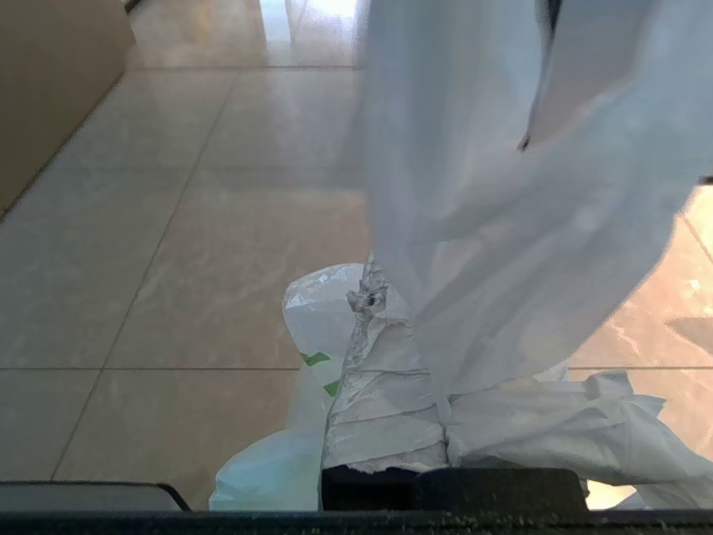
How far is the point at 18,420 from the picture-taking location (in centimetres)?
80.9

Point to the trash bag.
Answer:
(499, 246)

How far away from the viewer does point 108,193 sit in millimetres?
1236

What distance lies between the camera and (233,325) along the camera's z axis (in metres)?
0.929

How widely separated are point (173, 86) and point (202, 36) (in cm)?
43.8

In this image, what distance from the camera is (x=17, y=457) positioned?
76.6 cm

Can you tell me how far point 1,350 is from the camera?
91.1 centimetres

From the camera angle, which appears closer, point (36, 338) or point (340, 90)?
point (36, 338)

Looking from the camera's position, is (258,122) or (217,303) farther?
(258,122)

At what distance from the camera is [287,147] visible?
1.358 metres

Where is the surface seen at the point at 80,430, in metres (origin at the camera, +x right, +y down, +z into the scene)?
(-0.441, 0.261, 0.792)

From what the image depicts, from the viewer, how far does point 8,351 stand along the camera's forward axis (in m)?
0.907

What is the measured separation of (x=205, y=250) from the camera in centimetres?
107.7

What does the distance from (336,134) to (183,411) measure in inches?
34.96

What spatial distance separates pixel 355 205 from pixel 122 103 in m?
0.923

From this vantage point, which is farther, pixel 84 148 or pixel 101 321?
pixel 84 148

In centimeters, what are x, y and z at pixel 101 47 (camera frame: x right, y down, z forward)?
(-81.1, -69.9, 157.8)

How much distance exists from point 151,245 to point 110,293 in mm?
144
